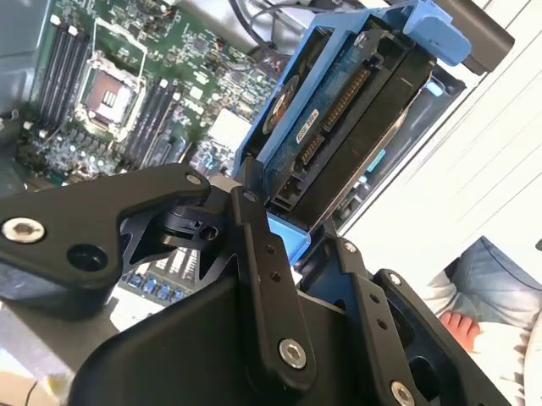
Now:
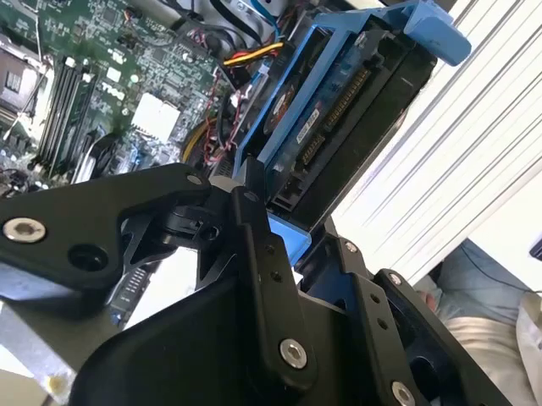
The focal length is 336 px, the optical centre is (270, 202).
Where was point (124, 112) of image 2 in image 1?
[202, 125]
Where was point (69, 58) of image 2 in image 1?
[163, 80]
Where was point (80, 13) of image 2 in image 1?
[174, 42]
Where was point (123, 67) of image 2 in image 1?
[205, 86]
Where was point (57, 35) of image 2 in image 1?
[151, 60]
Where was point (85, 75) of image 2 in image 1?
[174, 94]
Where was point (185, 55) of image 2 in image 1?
[260, 77]
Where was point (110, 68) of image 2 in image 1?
[193, 88]
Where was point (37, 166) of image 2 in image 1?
[123, 169]
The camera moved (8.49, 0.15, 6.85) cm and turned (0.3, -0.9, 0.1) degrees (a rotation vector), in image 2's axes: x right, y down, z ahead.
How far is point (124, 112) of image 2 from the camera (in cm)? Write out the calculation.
In image 1: (202, 125)
Lens distortion: small
With the camera's turn undone = (202, 125) rotated by (-0.3, 0.9, -0.1) degrees = (207, 127)
Disparity in x = 207 - 124 = 83 px
Pixels from centre = 207 - 270 = -63 px
Depth = (focal length · move right - pixels from centre · move ahead) / disparity = (336 · 8.49 - (-63) · 6.85) / 83 = (2852.64 - (-431.55)) / 83 = 3284.19 / 83 = 39.6 cm
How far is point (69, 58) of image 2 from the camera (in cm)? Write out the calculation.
In image 1: (163, 80)
Lens distortion: small
With the camera's turn undone = (163, 80) rotated by (-0.3, 0.9, -0.1) degrees = (169, 83)
Disparity in x = 169 - 69 = 100 px
Pixels from centre = 169 - 270 = -101 px
Depth = (focal length · move right - pixels from centre · move ahead) / disparity = (336 · 8.49 - (-101) · 6.85) / 100 = (2852.64 - (-691.85)) / 100 = 3544.49 / 100 = 35.4 cm
